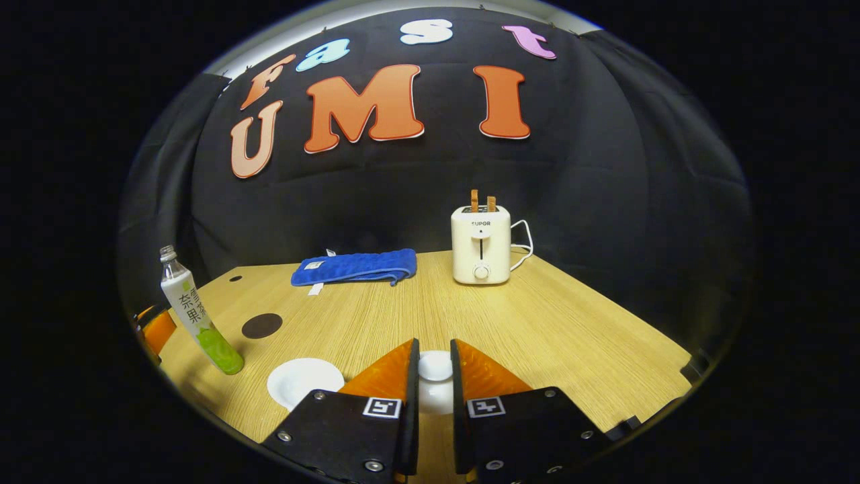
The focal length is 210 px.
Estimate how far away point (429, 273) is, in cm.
53.9
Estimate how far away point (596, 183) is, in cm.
48.9
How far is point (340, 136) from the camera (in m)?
0.509
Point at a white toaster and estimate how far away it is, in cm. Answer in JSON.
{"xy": [479, 227], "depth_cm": 40.0}
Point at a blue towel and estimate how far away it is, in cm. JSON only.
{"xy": [347, 267], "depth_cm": 51.9}
